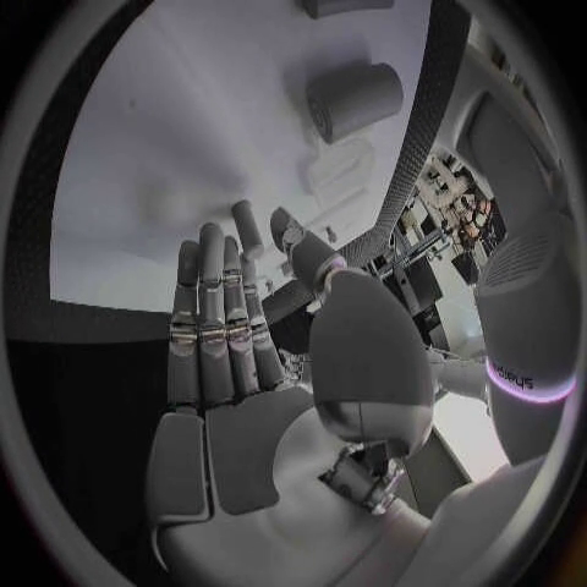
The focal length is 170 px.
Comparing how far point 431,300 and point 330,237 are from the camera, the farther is point 431,300.
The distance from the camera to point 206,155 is 8.2 cm.
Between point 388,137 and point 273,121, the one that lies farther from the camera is point 388,137.
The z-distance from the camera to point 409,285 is 105.8 cm.
